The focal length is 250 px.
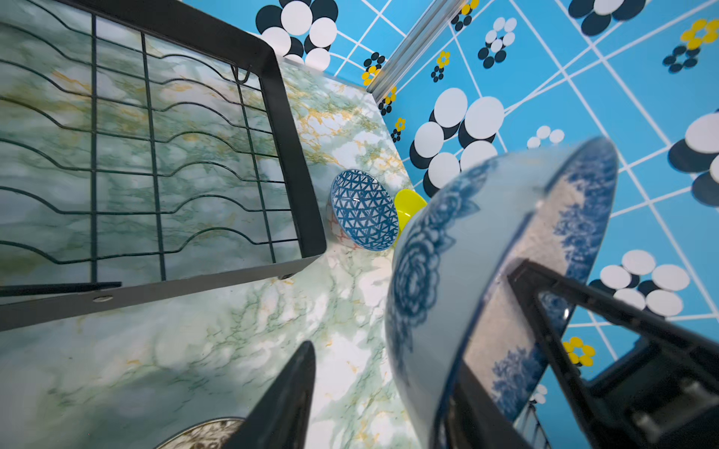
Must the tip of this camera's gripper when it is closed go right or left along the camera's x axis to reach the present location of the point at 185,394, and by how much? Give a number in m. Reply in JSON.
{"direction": "left", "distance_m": 0.146}

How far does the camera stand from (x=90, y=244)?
19.7 cm

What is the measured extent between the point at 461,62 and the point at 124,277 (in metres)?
0.610

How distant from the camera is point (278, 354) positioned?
0.252 metres

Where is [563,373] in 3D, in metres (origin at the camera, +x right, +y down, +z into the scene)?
(0.092, 0.073, 0.120)

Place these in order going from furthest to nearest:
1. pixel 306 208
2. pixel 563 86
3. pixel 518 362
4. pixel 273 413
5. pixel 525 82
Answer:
pixel 525 82, pixel 563 86, pixel 306 208, pixel 518 362, pixel 273 413

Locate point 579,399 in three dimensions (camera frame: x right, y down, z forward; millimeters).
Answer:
(94, 80, 114)

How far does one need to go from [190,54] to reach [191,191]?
0.611 ft

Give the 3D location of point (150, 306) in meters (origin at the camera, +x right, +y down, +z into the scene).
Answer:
(-0.181, 0.073, 0.206)

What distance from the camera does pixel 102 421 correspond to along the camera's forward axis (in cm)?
16.8

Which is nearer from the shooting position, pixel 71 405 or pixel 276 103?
pixel 71 405

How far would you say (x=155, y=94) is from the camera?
276mm

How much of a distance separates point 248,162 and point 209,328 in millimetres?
181

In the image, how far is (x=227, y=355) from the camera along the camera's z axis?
225 mm

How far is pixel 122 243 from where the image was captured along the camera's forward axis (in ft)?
0.684

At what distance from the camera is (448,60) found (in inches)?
21.49

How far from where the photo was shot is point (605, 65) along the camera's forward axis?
38.2cm

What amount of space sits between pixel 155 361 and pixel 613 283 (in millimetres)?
588

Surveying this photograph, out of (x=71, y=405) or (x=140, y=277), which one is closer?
(x=71, y=405)

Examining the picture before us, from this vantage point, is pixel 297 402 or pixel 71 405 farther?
pixel 71 405

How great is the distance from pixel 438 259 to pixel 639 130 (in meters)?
0.488

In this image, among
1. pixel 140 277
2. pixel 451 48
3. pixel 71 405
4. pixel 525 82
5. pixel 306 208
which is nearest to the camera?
pixel 71 405

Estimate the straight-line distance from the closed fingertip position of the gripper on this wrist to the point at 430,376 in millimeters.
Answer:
34

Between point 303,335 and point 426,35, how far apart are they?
596 millimetres

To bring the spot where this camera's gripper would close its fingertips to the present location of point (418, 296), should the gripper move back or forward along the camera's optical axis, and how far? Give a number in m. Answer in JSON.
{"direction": "back", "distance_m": 0.021}

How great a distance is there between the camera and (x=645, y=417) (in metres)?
0.099

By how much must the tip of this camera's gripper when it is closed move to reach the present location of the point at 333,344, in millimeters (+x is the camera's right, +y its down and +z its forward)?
(-44, 94, 198)
